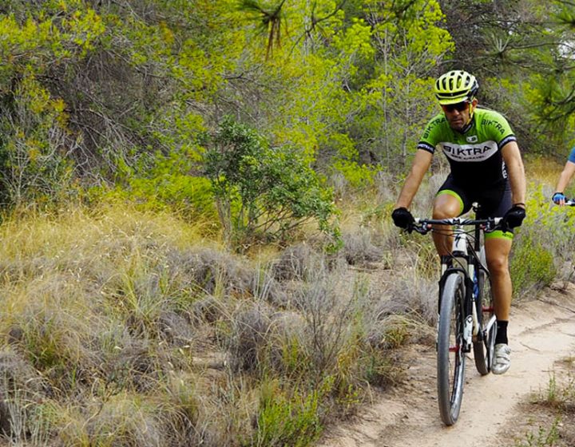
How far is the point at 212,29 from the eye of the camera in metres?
10.3

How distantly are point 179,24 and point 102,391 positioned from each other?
718cm

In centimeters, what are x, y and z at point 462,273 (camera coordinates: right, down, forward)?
(112, 32, 471)

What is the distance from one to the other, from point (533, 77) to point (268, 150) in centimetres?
474

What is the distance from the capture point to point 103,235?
736cm

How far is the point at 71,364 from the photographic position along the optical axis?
4.60m

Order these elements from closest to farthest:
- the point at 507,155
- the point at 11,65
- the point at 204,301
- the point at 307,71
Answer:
the point at 507,155, the point at 204,301, the point at 11,65, the point at 307,71

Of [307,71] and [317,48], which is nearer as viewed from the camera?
[307,71]

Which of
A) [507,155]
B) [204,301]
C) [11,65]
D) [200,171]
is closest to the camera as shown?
[507,155]

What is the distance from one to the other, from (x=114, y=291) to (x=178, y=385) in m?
1.88

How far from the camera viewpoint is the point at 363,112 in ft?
54.6

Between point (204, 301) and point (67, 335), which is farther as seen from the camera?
point (204, 301)

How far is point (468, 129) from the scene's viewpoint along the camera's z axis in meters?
4.92

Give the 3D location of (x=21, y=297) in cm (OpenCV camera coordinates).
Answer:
(-193, 53, 534)

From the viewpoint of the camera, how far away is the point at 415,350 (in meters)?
6.05

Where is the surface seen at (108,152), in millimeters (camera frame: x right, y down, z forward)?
(-2409, -960, 9906)

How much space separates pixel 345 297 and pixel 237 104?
5.79 metres

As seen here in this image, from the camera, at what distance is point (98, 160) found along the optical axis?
33.3ft

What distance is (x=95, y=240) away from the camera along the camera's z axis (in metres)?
7.23

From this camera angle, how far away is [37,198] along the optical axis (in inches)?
336

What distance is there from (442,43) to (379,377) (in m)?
11.0

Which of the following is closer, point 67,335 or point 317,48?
point 67,335

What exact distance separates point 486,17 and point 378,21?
158 inches
